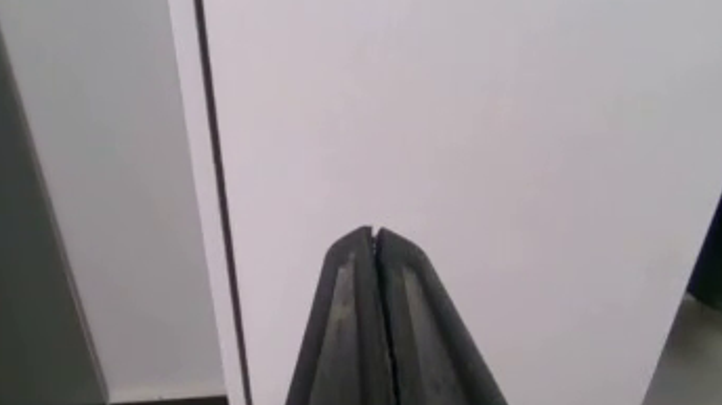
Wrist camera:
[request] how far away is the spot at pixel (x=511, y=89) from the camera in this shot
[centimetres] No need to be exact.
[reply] 28 cm.
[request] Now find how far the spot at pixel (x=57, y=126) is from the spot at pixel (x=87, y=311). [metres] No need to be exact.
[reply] Around 0.18 m, point to point.
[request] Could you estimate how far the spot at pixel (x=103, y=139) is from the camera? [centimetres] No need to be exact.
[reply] I'd say 53 cm.
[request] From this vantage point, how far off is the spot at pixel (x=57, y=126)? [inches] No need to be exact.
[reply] Around 21 in.
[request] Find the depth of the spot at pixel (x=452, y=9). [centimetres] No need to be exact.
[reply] The spot at pixel (x=452, y=9) sits about 26 cm away.
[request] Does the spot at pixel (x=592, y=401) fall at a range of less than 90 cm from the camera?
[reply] yes
